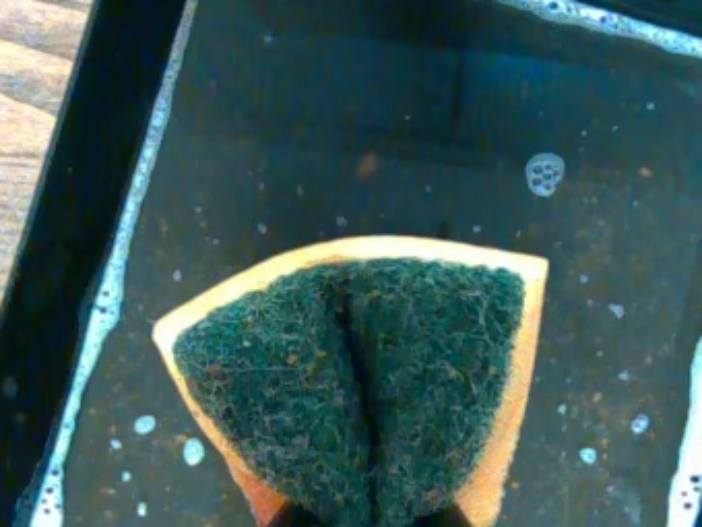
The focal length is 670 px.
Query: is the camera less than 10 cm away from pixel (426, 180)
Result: nope
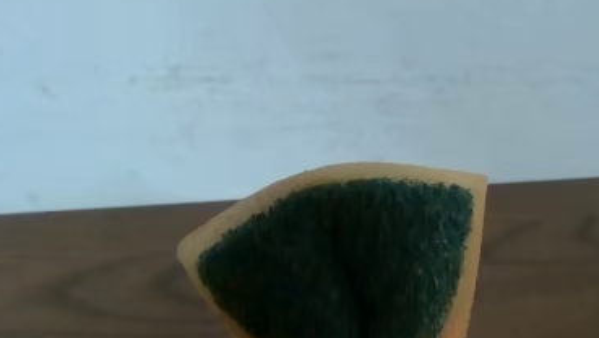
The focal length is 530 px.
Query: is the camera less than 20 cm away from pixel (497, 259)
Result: nope
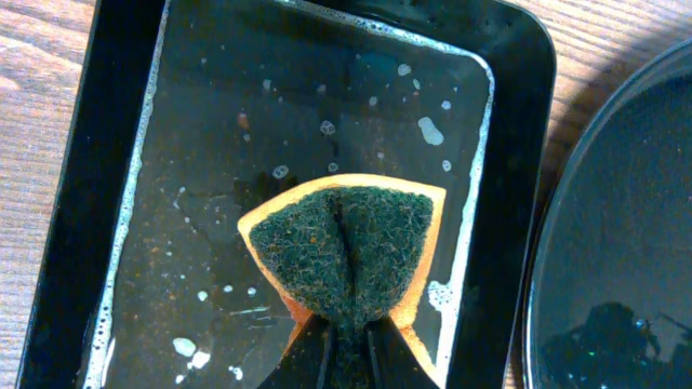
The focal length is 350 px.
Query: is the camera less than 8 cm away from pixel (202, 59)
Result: nope
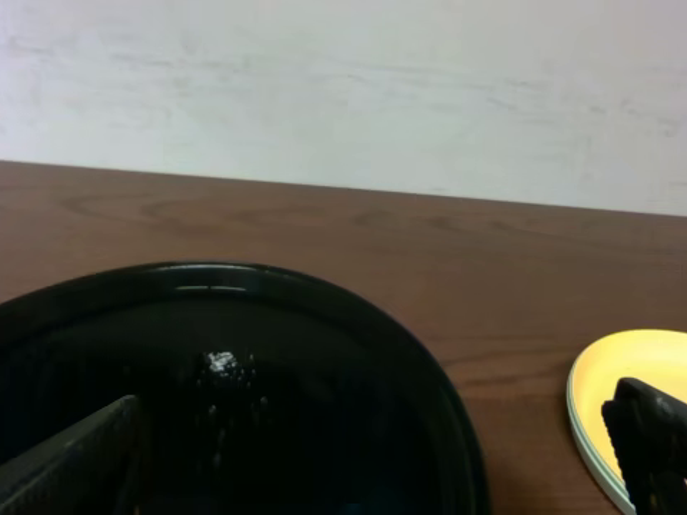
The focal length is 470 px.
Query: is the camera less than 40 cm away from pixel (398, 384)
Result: yep
